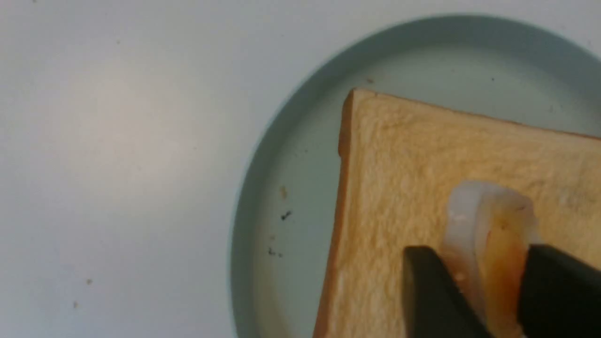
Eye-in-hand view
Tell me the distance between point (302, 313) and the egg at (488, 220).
around 8.1 centimetres
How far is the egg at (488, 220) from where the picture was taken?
around 13.2 centimetres
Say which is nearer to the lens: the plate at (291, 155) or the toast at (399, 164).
the toast
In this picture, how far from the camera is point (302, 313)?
around 17.1 centimetres
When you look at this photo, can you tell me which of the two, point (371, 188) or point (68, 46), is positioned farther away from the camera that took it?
point (68, 46)
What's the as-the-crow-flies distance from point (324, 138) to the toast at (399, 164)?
around 4.5 centimetres
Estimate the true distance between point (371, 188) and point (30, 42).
around 16.7 centimetres
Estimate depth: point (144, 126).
around 19.5 centimetres
